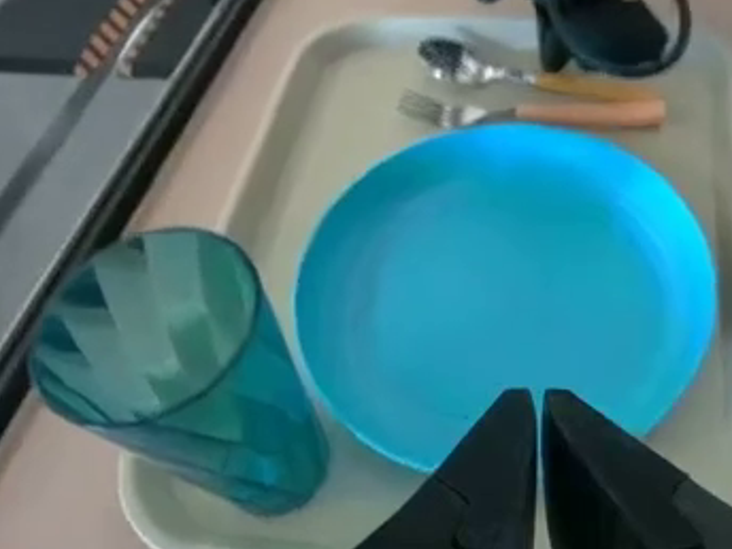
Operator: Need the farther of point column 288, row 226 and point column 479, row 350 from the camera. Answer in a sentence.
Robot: It would be point column 288, row 226.
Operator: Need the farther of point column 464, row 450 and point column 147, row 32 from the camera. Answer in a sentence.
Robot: It would be point column 147, row 32.
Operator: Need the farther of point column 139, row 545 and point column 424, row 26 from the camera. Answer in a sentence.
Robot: It would be point column 424, row 26.
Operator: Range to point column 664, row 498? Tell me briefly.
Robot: About 6.4 cm from the camera.
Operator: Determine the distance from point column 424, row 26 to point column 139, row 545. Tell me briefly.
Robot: Straight line: 44.1 cm.
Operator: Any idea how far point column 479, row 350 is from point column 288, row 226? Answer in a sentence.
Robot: I'd say 17.6 cm.
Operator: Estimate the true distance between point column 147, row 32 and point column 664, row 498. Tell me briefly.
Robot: ~247.0 cm
